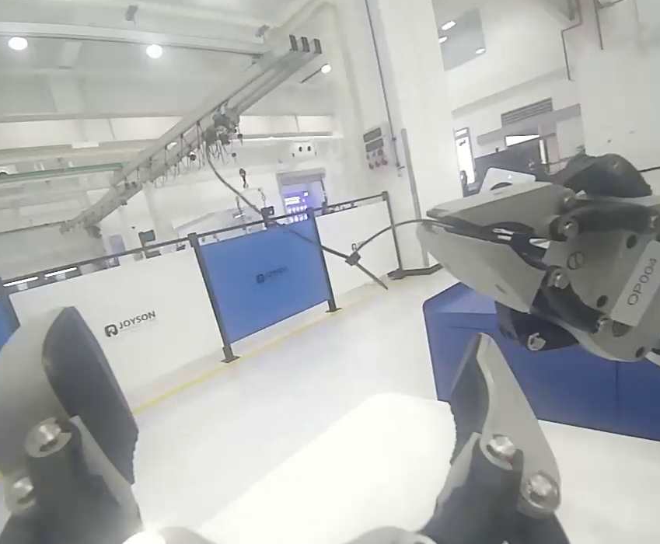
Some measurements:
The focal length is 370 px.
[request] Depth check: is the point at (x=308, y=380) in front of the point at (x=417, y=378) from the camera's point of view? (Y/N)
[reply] N
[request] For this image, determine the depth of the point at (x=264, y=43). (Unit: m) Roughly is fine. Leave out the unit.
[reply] 4.8
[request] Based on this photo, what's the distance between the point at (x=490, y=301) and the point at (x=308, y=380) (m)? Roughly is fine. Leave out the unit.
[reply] 2.0
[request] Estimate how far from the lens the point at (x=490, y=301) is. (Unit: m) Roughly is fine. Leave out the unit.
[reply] 0.7
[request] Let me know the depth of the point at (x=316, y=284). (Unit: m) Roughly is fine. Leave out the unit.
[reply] 4.0
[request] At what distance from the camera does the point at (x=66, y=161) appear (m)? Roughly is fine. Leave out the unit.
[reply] 4.9
